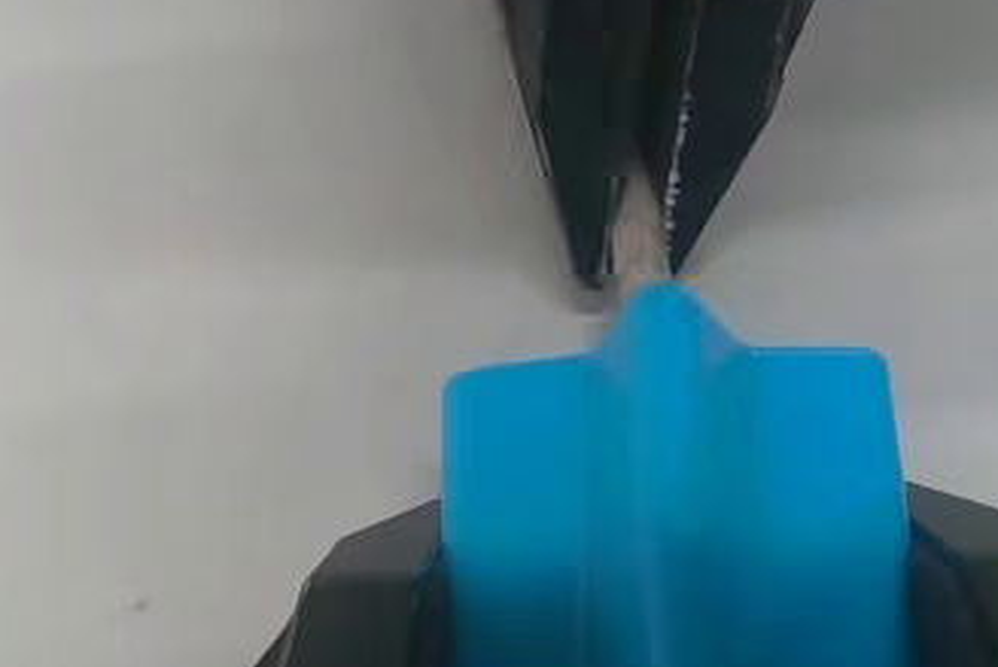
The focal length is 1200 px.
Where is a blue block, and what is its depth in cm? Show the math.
Pixel: (676, 513)
Endpoints: (445, 552), (909, 521)
Size in pixels = √((909 − 445)² + (552 − 521)²) = 465 px
Real size ≈ 3.0 cm
Depth = focal length × real size ÷ size in pixels = 1200 × 3.0 ÷ 465 = 7.7 cm
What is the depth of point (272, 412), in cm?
10.7
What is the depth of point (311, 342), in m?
0.109
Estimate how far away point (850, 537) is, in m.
0.077
